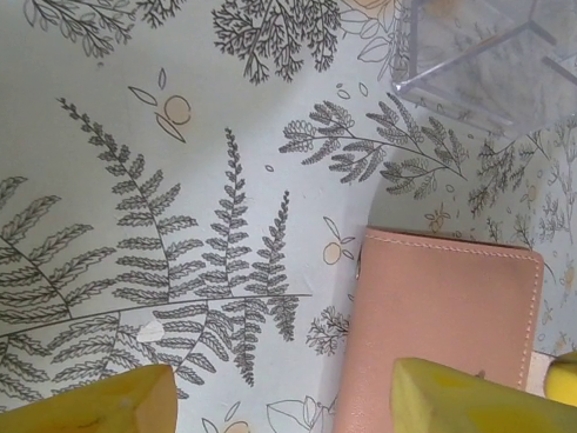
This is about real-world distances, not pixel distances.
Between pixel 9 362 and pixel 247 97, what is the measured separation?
8.9cm

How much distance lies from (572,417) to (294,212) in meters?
0.094

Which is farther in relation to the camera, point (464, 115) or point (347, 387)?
point (464, 115)

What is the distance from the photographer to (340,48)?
0.497 feet

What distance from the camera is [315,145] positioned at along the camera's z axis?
0.490 feet

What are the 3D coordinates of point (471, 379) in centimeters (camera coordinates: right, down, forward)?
(3.2, 2.8, 8.1)

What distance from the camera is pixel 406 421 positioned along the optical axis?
0.085 m

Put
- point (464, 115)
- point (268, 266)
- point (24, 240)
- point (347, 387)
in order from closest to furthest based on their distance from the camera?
point (24, 240), point (268, 266), point (347, 387), point (464, 115)

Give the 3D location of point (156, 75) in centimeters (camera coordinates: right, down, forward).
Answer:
(-3.3, -3.5, 11.2)

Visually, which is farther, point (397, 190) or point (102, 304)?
point (397, 190)

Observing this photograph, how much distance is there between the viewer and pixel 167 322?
0.122m

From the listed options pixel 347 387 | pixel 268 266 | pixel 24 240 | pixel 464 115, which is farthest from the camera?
pixel 464 115

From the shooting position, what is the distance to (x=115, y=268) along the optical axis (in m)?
0.111

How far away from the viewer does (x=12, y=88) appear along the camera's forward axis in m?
0.093

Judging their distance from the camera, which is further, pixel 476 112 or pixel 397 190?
pixel 476 112

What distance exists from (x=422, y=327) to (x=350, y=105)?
0.082 metres

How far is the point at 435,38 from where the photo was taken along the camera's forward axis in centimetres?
17.7

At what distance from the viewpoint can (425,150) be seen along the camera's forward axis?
0.621 feet

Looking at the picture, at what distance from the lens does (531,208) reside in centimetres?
26.4

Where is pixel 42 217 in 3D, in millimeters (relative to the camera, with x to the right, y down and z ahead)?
(-54, 0, 99)

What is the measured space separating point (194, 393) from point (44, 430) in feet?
0.210

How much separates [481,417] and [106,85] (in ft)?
0.330
